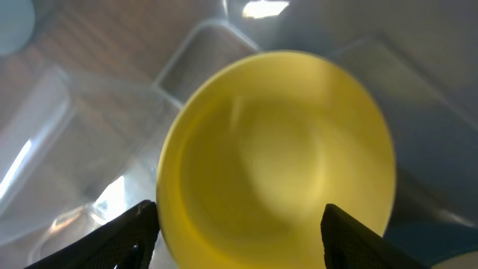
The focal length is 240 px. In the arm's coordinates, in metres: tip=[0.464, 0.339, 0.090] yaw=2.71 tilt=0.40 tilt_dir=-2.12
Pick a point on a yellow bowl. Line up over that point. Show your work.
Yellow bowl: at (276, 164)
Where the gripper would land: (232, 189)
Error right in the image ≈ 0.026 m
Error up in the image ≈ 0.014 m
Image right, in the arm's axes = (cos(yaw), sin(yaw)) = (cos(2.71), sin(2.71)) = (-0.908, 0.418)
Image up, in the arm's axes = (-sin(yaw), cos(yaw)) = (-0.418, -0.908)
Move = error right × image right + error up × image up = 0.026 × (-0.908, 0.418) + 0.014 × (-0.418, -0.908) = (-0.029, -0.002) m
Target = tip + move = (0.464, 0.339) + (-0.029, -0.002) = (0.435, 0.337) m
Distance to move = √((-0.029)² + (-0.002)²) = 0.029 m
Already lined up (within 0.02 m)? 0.029 ≥ 0.02, so no
